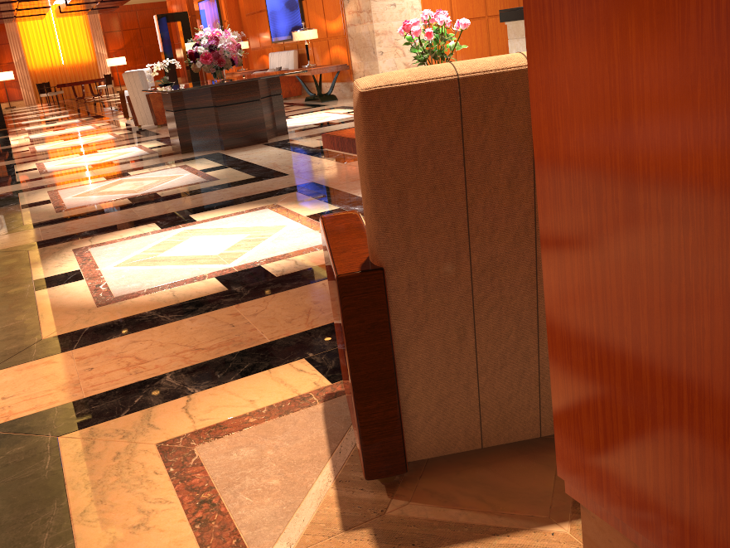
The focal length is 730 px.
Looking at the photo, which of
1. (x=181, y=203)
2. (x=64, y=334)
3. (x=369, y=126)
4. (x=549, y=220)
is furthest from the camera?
(x=181, y=203)

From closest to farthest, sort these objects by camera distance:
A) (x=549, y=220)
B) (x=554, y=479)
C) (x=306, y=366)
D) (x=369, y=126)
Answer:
(x=549, y=220)
(x=369, y=126)
(x=554, y=479)
(x=306, y=366)

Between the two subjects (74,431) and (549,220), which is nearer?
(549,220)

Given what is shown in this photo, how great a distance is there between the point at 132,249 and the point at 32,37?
103 feet

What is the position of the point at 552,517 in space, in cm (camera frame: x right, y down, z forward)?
(40, 52, 160)

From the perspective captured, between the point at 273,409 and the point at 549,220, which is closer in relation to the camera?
the point at 549,220

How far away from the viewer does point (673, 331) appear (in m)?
0.83

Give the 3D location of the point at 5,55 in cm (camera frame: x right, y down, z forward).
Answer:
(-1540, -936, 3095)

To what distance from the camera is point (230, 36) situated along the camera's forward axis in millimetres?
8614

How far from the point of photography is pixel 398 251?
153 centimetres

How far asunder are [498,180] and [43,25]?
34.5m

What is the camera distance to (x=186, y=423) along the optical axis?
2.22 metres

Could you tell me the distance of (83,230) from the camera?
5039 millimetres

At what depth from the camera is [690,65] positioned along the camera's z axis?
2.33 feet

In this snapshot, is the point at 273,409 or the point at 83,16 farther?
the point at 83,16

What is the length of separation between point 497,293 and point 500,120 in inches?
15.2

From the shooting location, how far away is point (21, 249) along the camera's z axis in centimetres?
475

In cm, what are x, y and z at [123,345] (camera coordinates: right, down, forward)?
(-94, 28, 289)

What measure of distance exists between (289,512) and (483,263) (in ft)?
2.42

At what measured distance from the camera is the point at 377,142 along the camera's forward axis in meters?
1.43

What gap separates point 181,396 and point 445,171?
1333mm

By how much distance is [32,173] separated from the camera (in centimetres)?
844

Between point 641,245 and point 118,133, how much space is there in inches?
489
